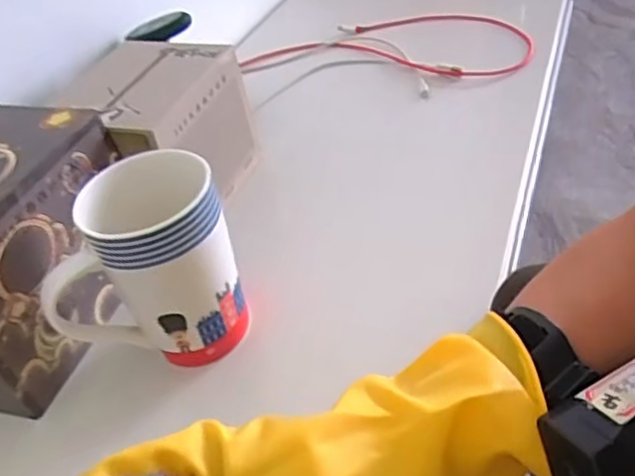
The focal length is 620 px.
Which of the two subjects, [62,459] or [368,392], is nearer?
[368,392]

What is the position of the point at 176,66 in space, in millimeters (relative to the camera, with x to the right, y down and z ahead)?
(-126, -156, 567)

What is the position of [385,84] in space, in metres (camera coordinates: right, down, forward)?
(0.086, -0.192, 0.757)

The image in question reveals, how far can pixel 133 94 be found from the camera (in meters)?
0.530

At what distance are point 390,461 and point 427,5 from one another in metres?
1.053

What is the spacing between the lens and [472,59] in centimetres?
88.5

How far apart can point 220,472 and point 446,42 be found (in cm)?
75.4

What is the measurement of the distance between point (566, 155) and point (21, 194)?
1053mm

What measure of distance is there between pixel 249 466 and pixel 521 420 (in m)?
0.113

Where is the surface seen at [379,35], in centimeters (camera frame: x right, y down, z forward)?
(8.6, -27.9, 82.4)

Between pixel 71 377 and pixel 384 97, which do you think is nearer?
pixel 71 377

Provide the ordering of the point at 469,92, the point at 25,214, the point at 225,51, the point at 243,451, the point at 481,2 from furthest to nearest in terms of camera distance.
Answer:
the point at 481,2, the point at 469,92, the point at 225,51, the point at 25,214, the point at 243,451

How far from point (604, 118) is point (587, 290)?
1103 mm

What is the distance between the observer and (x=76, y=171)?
47.5 centimetres

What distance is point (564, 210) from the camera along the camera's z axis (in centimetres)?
110.4

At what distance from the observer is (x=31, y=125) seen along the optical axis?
1.598 feet

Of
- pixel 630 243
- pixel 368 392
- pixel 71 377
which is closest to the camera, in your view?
pixel 368 392

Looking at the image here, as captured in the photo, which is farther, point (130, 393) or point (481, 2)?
point (481, 2)

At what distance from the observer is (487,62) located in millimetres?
888

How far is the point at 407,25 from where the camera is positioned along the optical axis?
845 millimetres

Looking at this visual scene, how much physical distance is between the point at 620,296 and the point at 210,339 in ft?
0.916

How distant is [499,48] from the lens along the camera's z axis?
0.863 meters

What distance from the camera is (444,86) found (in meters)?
0.716
